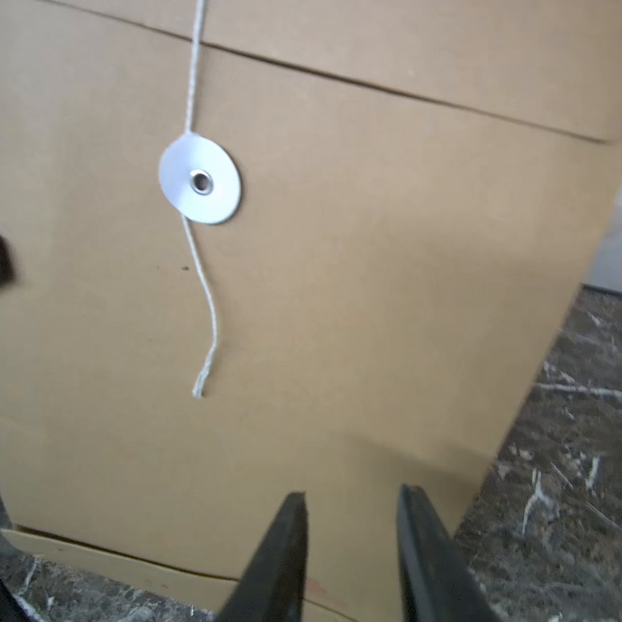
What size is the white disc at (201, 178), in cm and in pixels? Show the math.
Physical size ≈ 2.4 cm
Edges: (174, 206), (227, 153)
Apparent size = √((227 − 174)² + (206 − 153)²) = 75 px
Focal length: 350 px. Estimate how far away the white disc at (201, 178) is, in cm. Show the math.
Depth = focal length × physical size / apparent size = 350 × 2.4 / 75 = 11.2 cm
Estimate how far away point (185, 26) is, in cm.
9.3
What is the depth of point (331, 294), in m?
0.115
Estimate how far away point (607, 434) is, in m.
0.430
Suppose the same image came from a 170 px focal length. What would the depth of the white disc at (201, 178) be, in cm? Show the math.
Depth = focal length × physical size / apparent size = 170 × 2.4 / 75 = 5.4 cm
